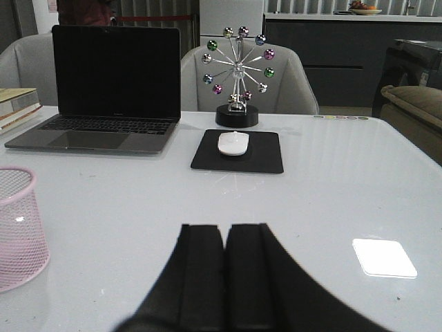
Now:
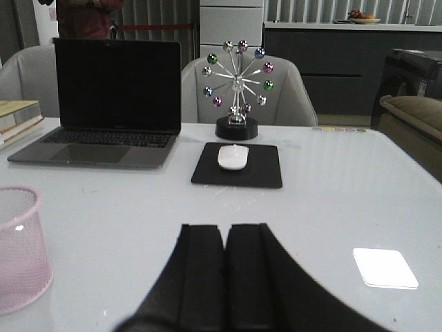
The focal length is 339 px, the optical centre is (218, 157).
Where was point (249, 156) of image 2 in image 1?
[250, 143]
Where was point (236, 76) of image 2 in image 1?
[236, 63]
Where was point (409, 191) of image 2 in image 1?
[411, 177]
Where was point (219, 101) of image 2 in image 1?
[220, 88]
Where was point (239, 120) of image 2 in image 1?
[239, 107]
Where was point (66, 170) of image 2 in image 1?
[64, 156]
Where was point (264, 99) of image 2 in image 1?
[264, 86]
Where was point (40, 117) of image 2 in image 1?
[38, 104]
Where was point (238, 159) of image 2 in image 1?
[238, 145]
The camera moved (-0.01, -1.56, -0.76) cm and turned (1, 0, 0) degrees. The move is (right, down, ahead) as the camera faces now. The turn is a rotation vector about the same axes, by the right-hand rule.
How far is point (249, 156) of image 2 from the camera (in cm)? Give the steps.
In image 1: (250, 143)
Lens distortion: small
With the camera's turn undone = (250, 143) rotated by (-1, 0, 0) degrees = (250, 149)
Parallax in y = 149 - 156 = -7 px, too small to triangulate
Estimated depth ≈ 71.3 cm
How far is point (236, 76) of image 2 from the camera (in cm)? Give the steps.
In image 1: (236, 63)
Lens distortion: small
With the camera's turn undone = (236, 63) rotated by (-1, 0, 0) degrees = (236, 69)
Parallax in y = 69 - 76 = -7 px, too small to triangulate
Estimated depth ≈ 80.0 cm
